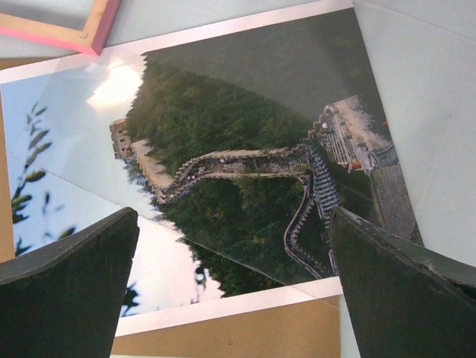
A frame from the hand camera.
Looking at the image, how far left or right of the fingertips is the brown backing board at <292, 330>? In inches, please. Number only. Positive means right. 2.2
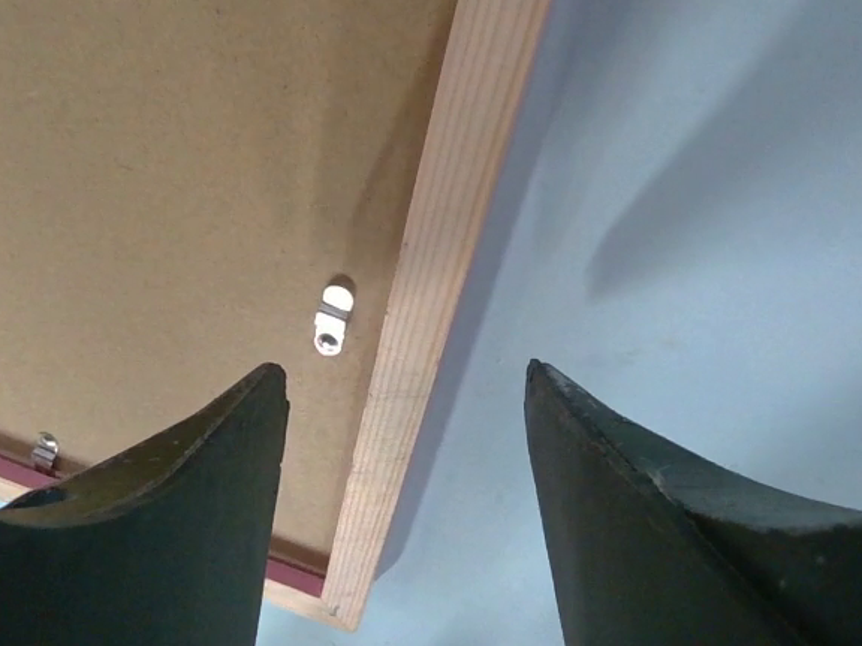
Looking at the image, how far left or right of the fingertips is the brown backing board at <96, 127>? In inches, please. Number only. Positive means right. -2.9
